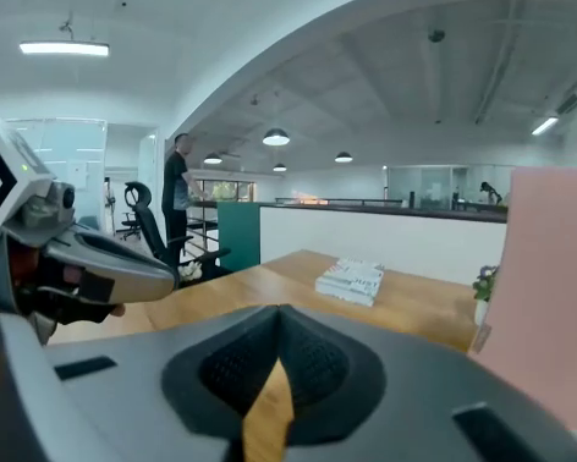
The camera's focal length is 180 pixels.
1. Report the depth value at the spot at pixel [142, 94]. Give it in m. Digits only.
2.17
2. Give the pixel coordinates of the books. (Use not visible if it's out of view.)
[353, 279]
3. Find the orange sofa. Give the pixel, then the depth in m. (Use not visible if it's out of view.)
not visible
